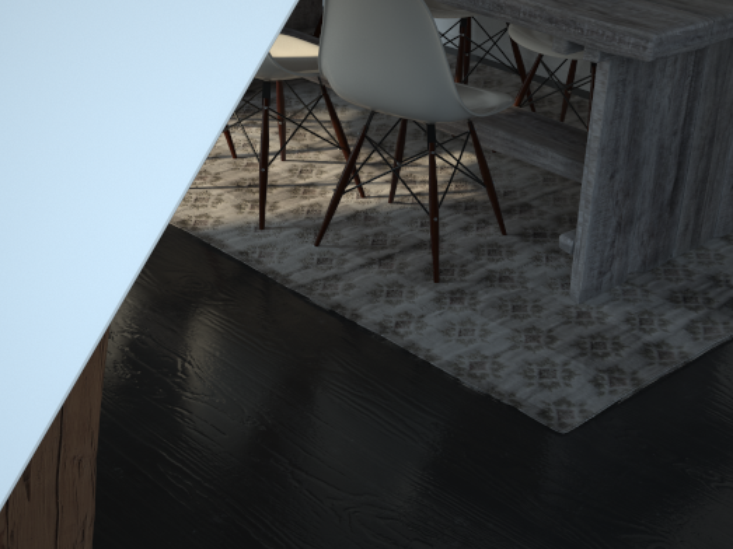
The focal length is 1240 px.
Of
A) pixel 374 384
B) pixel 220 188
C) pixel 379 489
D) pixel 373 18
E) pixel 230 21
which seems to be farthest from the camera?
pixel 220 188

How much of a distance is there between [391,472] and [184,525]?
0.44 meters

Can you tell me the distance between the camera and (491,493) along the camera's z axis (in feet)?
8.10

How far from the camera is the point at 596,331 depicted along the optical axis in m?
3.08

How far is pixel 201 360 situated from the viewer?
9.55 ft

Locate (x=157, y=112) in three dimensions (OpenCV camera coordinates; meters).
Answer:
(-0.05, -0.04, 0.29)

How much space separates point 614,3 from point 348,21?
2.16 feet

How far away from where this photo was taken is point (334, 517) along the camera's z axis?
7.83 feet

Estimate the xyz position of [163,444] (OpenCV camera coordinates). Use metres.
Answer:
(-0.42, 0.36, 2.59)

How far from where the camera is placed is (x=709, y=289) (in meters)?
3.32

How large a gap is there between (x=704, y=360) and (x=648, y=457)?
1.57ft

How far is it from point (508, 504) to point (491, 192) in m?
1.29

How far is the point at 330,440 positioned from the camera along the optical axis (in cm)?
263

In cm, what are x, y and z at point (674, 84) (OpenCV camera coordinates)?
(78, -48, 316)

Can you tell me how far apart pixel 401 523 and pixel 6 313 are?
2150 millimetres

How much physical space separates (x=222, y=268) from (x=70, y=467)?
2.34 m

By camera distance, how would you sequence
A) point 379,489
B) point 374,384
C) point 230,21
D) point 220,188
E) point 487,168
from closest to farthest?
1. point 230,21
2. point 379,489
3. point 374,384
4. point 487,168
5. point 220,188

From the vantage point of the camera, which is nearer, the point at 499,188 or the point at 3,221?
the point at 3,221

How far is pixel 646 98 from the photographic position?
10.2 ft

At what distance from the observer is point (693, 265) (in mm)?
3453

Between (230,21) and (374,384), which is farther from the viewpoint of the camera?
(374,384)

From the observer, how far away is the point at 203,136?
305mm

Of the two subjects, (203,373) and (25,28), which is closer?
(25,28)
